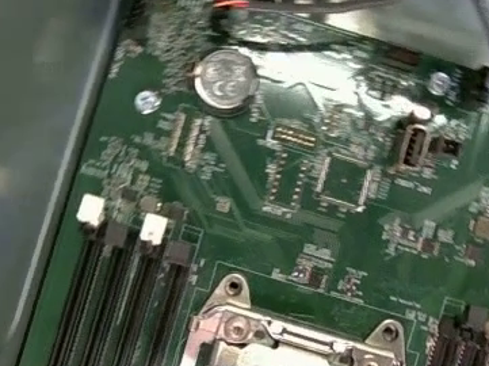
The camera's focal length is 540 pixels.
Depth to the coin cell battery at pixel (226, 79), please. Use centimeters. 17.9
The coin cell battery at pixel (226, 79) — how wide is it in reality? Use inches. 0.8
